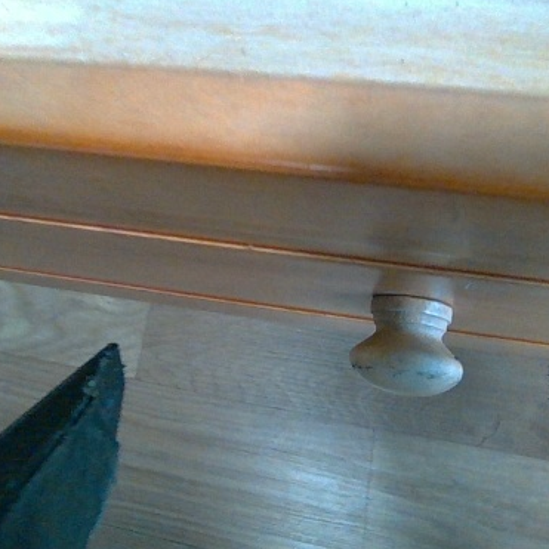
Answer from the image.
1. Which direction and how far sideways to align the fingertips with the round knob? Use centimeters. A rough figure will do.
Right 2 centimetres
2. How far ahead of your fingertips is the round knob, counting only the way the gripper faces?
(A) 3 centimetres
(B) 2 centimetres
B
